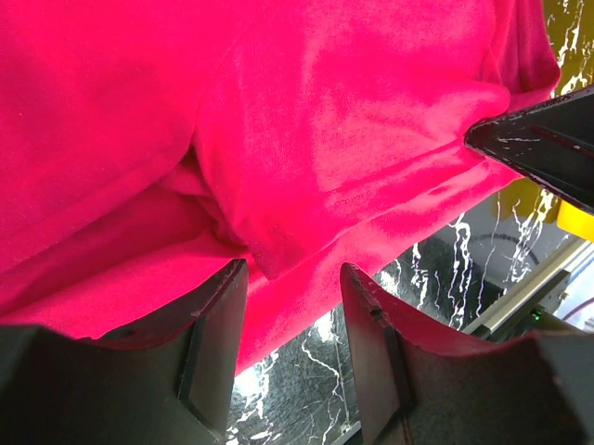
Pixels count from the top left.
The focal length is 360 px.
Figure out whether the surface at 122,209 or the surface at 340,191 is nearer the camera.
surface at 122,209
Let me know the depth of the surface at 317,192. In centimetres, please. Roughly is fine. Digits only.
17
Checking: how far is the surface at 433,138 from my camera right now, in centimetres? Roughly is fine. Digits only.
20
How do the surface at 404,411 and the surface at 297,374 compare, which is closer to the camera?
surface at 404,411
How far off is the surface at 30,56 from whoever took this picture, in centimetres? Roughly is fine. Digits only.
10
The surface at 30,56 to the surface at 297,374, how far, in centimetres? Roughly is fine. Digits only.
21
